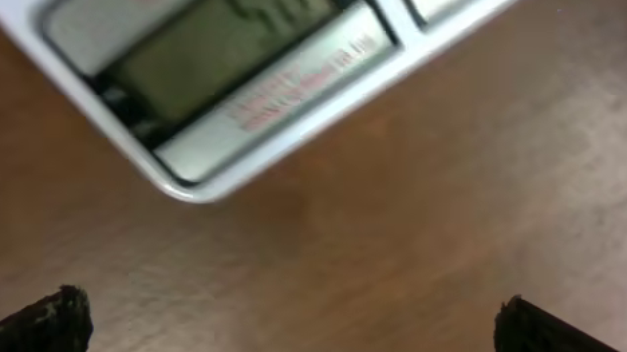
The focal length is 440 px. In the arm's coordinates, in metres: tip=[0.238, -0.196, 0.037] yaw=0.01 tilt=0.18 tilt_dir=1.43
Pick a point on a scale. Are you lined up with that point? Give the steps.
Scale: pixel (215, 32)
Where the gripper would land: (294, 228)
Error right in the image ≈ -0.020 m
Error up in the image ≈ 0.060 m
Image right, in the arm's axes = (cos(yaw), sin(yaw)) = (cos(0.01), sin(0.01)) = (1.000, 0.010)
Image up, in the arm's axes = (-sin(yaw), cos(yaw)) = (-0.010, 1.000)
Move = error right × image right + error up × image up = -0.020 × (1.000, 0.010) + 0.060 × (-0.010, 1.000) = (-0.021, 0.060) m
Goal = tip + move = (0.238, -0.196) + (-0.021, 0.060) = (0.217, -0.136) m
Length of the move = √((-0.021)² + 0.060²) = 0.064 m
Lined up (within 0.02 m)? 0.064 ≥ 0.02, so no
